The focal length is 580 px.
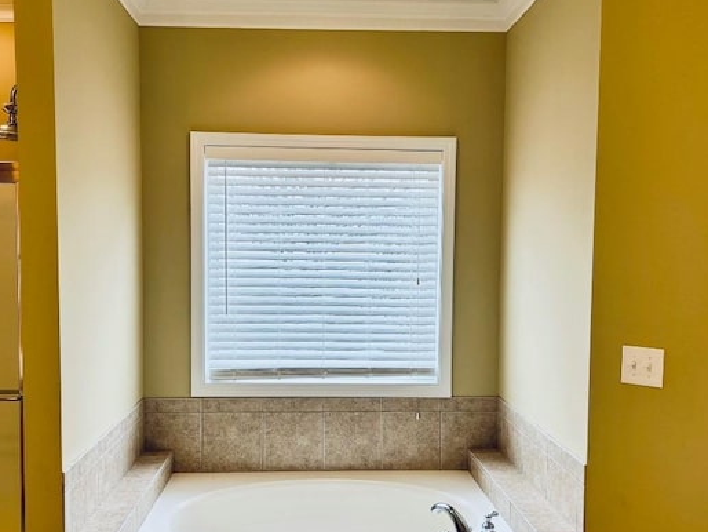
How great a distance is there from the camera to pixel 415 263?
2.59 metres

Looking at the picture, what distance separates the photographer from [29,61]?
163 cm

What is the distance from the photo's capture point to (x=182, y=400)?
2511 millimetres

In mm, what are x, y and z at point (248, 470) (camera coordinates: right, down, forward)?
(-461, 894, 2518)

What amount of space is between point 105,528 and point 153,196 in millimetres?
1320

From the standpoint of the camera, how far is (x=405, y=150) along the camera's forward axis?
2.54 m

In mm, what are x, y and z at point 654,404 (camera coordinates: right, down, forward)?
(863, 398, 1688)

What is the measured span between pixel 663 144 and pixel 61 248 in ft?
5.68

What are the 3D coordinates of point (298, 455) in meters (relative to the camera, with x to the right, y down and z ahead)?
(-0.25, 0.83, 2.54)

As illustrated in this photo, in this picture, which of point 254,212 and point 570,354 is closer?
point 570,354

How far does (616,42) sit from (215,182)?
1.59m

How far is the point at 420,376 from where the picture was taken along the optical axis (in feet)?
8.55

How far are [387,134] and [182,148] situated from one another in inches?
34.7

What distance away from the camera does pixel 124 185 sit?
2240 mm

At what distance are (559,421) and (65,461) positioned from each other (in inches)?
61.4

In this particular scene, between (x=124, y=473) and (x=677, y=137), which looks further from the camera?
(x=124, y=473)

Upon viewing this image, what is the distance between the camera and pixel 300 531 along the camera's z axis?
2422 mm

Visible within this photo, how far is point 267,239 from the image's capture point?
2.54 metres

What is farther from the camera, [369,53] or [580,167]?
[369,53]

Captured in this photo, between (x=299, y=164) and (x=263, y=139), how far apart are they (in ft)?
0.60

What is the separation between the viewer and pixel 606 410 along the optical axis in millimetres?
1740
